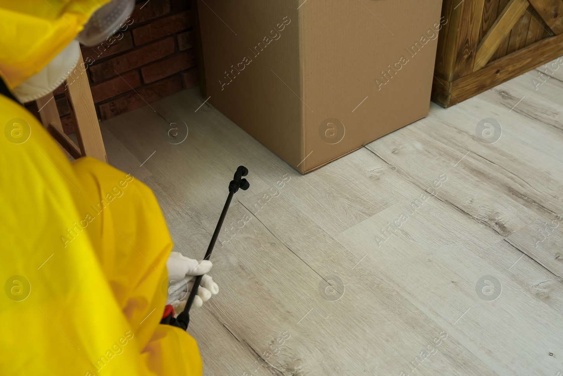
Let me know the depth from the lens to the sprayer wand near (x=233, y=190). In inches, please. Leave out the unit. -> 65.8
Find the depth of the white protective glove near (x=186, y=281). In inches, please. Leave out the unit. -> 59.4
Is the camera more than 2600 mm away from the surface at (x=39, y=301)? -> no
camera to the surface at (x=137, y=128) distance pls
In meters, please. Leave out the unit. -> 2.093
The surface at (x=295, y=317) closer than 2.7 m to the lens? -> yes
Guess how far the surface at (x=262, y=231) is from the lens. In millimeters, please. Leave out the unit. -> 1783
